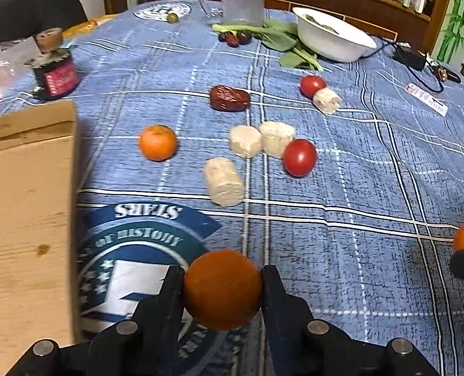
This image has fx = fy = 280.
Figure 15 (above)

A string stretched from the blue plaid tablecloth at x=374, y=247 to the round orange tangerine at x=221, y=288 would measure 15cm.
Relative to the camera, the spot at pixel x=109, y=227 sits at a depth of 19cm.
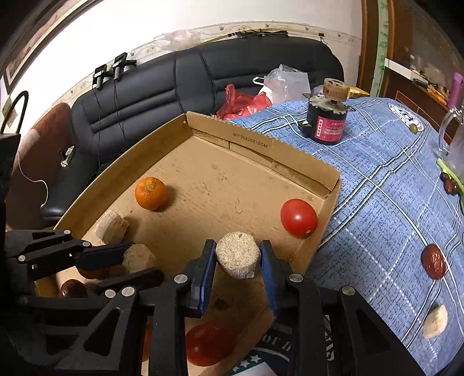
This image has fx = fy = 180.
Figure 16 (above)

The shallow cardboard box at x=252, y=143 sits 18cm from the camera.
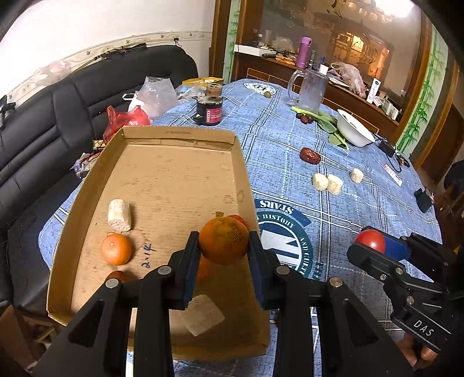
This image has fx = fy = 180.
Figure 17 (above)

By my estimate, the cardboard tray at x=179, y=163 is 27cm from the camera.
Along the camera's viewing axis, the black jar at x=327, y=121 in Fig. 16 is 19cm out.
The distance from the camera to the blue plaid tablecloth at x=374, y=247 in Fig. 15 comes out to 20cm.
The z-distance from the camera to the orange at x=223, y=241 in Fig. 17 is 10cm.
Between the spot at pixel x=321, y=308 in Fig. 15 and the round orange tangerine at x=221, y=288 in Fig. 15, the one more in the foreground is the round orange tangerine at x=221, y=288 in Fig. 15.
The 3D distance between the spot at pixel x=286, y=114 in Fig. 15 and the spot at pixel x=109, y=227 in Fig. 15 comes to 21cm.
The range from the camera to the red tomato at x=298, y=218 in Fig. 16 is 13cm.
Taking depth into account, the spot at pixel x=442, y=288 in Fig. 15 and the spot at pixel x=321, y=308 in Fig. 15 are 12cm apart.
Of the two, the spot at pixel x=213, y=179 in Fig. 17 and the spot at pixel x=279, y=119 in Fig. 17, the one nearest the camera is the spot at pixel x=213, y=179 in Fig. 17.
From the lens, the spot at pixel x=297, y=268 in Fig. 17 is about 19cm away.
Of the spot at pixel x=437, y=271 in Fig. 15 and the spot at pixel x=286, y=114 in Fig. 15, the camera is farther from the spot at pixel x=286, y=114 in Fig. 15.
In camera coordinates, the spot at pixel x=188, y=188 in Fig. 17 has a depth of 24cm.
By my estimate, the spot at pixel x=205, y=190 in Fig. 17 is 24cm from the camera.
